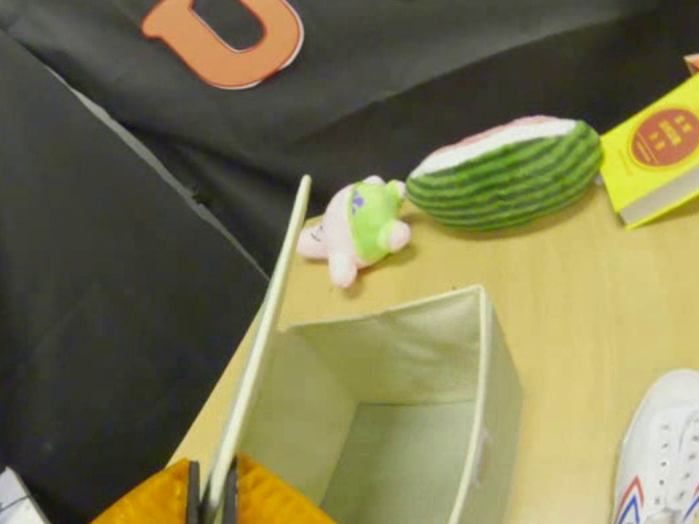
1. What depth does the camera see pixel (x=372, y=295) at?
71.9 centimetres
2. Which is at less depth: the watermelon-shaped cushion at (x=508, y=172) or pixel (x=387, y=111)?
the watermelon-shaped cushion at (x=508, y=172)
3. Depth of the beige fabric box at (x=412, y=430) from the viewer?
43.7 centimetres
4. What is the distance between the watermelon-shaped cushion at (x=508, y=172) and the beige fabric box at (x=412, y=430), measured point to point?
38.4 centimetres
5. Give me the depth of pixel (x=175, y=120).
86.9 centimetres
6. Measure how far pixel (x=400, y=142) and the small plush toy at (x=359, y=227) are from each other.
26.3 centimetres
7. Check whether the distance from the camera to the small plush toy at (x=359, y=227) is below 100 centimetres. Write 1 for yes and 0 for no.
1
